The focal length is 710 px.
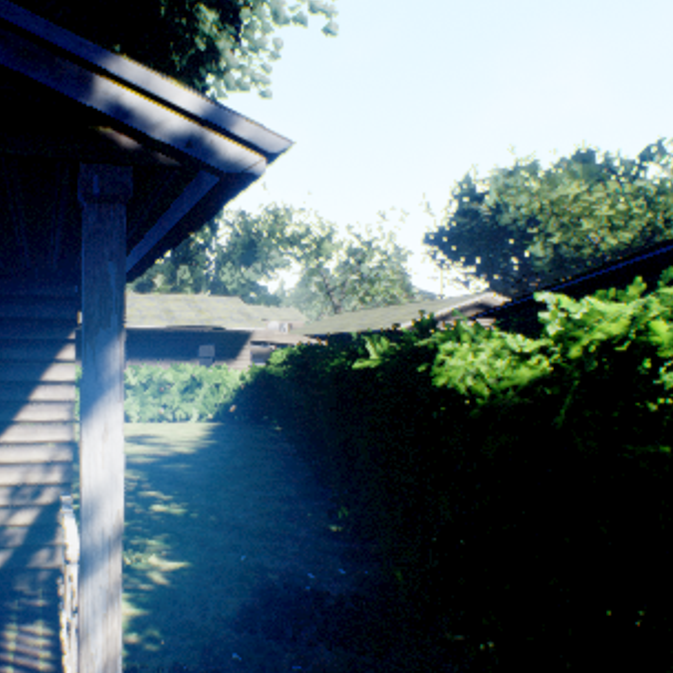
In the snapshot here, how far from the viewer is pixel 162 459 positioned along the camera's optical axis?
18.4m

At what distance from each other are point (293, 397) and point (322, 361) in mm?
7683

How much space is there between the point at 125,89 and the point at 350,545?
885 centimetres

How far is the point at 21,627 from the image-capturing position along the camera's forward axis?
635 centimetres

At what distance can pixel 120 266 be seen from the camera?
10.4ft

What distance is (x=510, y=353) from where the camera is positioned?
16.1ft

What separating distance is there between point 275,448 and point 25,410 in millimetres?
14335

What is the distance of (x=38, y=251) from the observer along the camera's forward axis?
5609 mm

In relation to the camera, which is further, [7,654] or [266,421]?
[266,421]

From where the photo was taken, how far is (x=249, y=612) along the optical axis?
7.47 m

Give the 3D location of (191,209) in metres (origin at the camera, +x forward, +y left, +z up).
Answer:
(3.51, 0.75, 0.64)

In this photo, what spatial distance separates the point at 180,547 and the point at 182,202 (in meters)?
7.36

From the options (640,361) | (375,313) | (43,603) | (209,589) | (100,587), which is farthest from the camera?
(375,313)

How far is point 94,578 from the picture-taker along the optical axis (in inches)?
121

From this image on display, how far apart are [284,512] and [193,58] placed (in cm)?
1083

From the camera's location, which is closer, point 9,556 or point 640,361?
point 640,361

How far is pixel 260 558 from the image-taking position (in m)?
9.55

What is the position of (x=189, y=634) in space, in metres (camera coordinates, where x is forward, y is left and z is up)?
(6.79, 1.47, -2.94)

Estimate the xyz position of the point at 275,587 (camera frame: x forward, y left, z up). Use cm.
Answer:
(814, 74, -291)

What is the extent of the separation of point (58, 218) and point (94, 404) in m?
1.73

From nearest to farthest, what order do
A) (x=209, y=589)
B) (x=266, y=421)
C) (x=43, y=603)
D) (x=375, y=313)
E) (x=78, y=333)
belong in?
(x=43, y=603) < (x=209, y=589) < (x=266, y=421) < (x=78, y=333) < (x=375, y=313)

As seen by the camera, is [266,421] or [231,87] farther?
[266,421]

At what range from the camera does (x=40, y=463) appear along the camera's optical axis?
24.7ft
